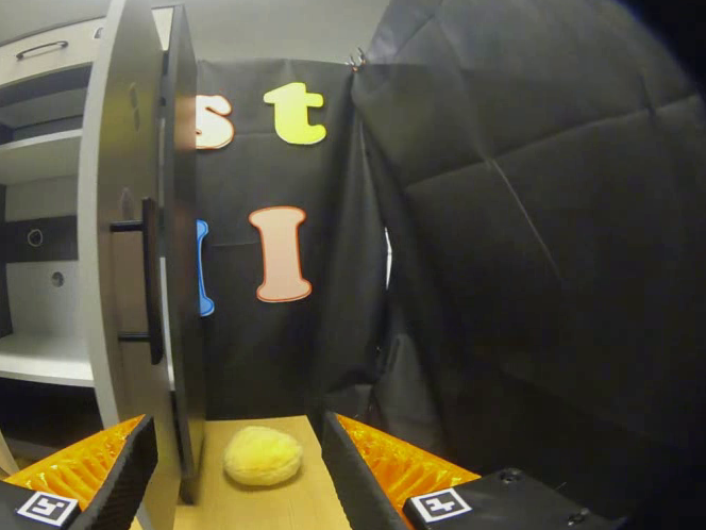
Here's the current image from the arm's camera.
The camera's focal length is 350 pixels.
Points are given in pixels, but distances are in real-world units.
How far is the spot at pixel (433, 300) located from the spot at pixel (283, 200)? No need to be exact. Say it as you would aloud.
Answer:
Fifty-four centimetres
Depth of the spot at pixel (173, 279) from the viewer? No need to be exact. Say it as you would aloud.
Answer:
Forty centimetres
What distance separates the spot at pixel (359, 127) from the camera? No need to be exact. Say it as you would aloud.
Answer:
One hundred five centimetres
